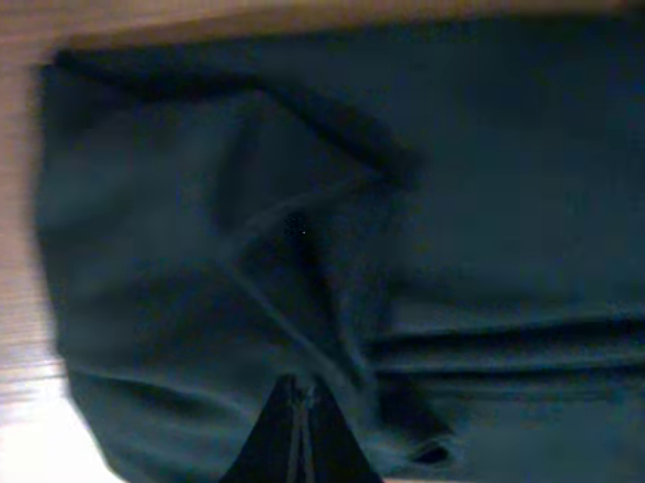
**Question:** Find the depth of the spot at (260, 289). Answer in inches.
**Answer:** 6.7 inches

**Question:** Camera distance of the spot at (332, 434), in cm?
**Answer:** 6.6 centimeters

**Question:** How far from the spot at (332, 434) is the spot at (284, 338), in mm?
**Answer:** 109 millimeters

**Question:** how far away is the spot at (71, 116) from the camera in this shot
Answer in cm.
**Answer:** 16.4 centimeters

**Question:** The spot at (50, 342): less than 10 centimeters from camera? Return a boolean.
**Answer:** false

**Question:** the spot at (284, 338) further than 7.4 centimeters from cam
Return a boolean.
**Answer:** true

